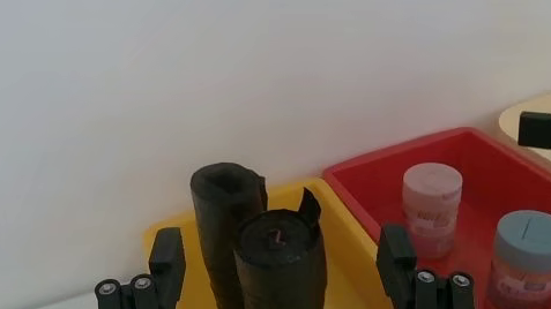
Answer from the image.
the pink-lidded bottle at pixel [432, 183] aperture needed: 4.5 cm.
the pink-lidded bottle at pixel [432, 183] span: 8.7 cm.
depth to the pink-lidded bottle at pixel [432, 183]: 39.0 cm.
